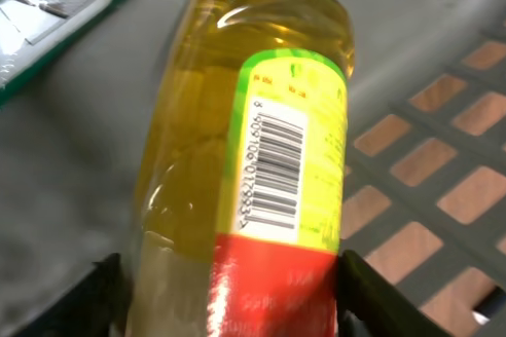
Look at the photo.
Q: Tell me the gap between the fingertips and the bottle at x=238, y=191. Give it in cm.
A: 3.7
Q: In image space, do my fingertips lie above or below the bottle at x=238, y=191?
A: below
